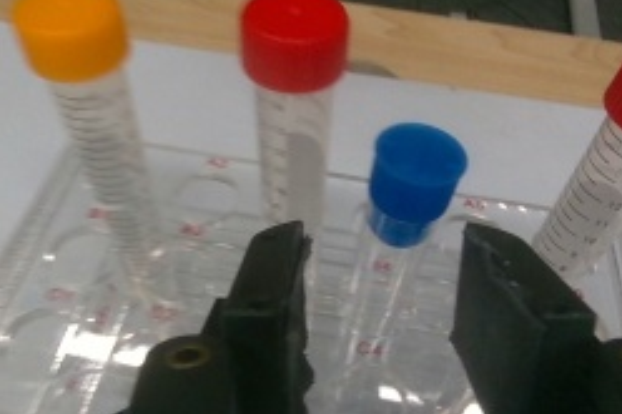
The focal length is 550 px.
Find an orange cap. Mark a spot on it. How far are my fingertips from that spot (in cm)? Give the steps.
Where the fingertips would meet: at (371, 269), depth: about 11.2 cm
Orange cap: at (68, 21), depth: about 10.5 cm
Forward = object depth - fingertip depth = 10.5 - 11.2 = -0.7 cm
Right of the fingertips: about -5.9 cm
Down from the fingertips: about -4.8 cm
Straight-line distance = sqrt(forward^2 + right^2 + down^2) = sqrt((-0.7)^2 + (-5.9)^2 + (-4.8)^2) = 7.6 cm
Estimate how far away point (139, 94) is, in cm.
27.0
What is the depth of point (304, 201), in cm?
13.5
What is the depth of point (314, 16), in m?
0.100
